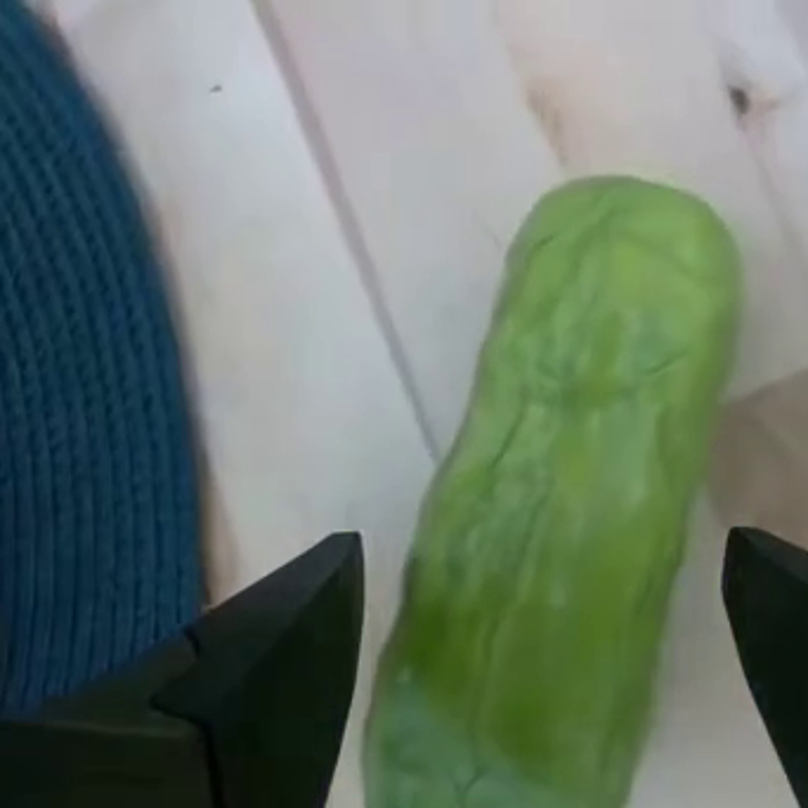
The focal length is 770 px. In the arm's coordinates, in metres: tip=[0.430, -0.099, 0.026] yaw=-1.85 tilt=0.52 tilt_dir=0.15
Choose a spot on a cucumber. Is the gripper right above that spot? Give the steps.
Cucumber: at (549, 544)
Going straight down, the gripper lands at: (543, 566)
Error right in the image ≈ 0.002 m
Error up in the image ≈ 0.004 m
Image right, in the arm's axes = (cos(yaw), sin(yaw)) = (cos(-1.85), sin(-1.85)) = (-0.276, -0.961)
Image up, in the arm's axes = (-sin(yaw), cos(yaw)) = (0.961, -0.276)
Move = error right × image right + error up × image up = 0.002 × (-0.276, -0.961) + 0.004 × (0.961, -0.276) = (0.003, -0.003) m
New position = tip + move = (0.430, -0.099) + (0.003, -0.003) = (0.433, -0.102) m
Distance to move = √(0.003² + (-0.003)²) = 0.004 m
Lined up (within 0.02 m)? 0.004 < 0.02, so yes
